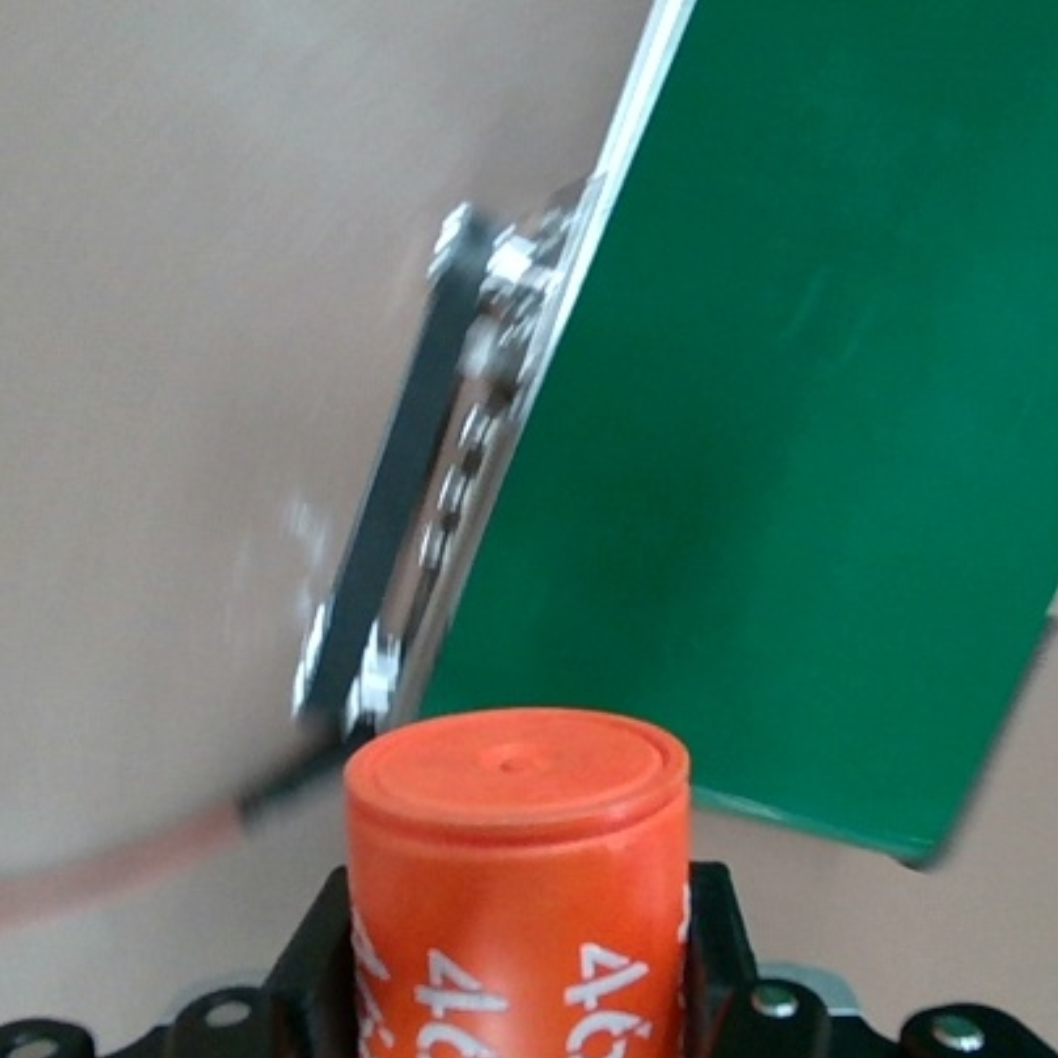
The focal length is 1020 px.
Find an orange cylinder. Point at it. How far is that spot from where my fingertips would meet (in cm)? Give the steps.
Where the fingertips would meet: pixel (531, 919), depth ≈ 16.4 cm
Orange cylinder: pixel (519, 839), depth ≈ 11.6 cm
Ahead = object depth - fingertip depth = 11.6 - 16.4 = -4.8 cm
Right of the fingertips ≈ 0.2 cm
Down from the fingertips ≈ -2.8 cm
Distance = sqrt(ahead^2 + right^2 + down^2) = sqrt((-4.8)^2 + 0.2^2 + (-2.8)^2) = 5.6 cm
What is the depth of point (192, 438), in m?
0.274
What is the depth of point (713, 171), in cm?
22.0
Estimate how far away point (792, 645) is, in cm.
25.2
